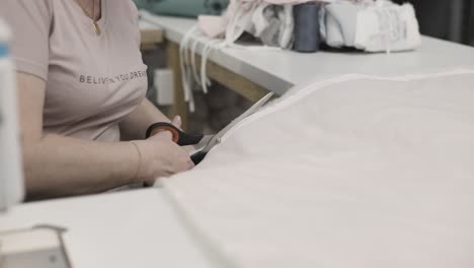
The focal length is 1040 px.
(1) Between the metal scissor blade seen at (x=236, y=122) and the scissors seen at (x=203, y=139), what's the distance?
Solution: 0.8 ft.
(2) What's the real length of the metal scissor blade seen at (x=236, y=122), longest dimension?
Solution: 0.5 ft.
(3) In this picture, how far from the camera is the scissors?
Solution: 5.8 ft.
